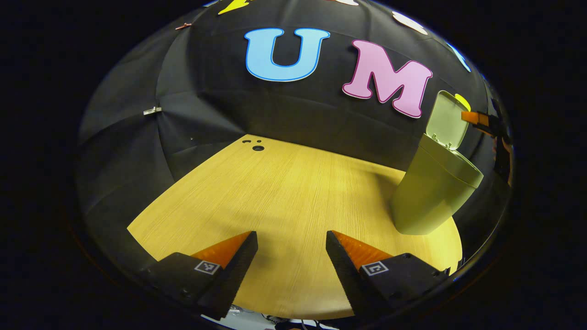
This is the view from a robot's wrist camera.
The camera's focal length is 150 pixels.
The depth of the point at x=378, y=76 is three hundred seventy-two millimetres.
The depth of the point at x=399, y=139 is five hundred nine millimetres.
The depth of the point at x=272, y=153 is six hundred twenty-four millimetres.
